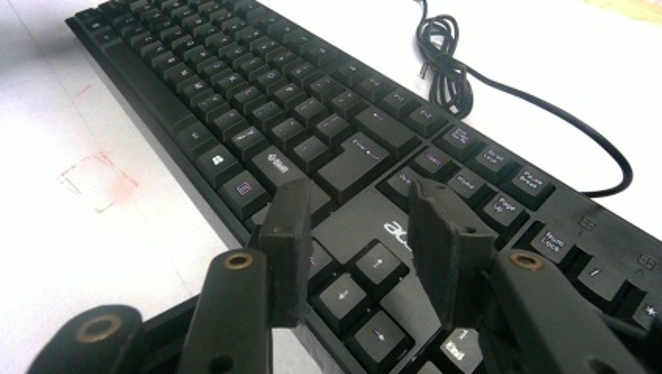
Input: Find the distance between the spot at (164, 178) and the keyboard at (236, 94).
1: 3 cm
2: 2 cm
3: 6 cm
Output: 3
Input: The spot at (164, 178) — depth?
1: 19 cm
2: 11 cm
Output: 1
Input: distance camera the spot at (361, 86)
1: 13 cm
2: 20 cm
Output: 2
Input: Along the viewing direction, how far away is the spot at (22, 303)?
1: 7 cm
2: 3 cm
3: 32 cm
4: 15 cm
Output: 4
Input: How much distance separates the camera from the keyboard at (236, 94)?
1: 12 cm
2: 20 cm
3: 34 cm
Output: 2
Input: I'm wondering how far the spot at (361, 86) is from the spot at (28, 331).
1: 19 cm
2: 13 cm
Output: 1
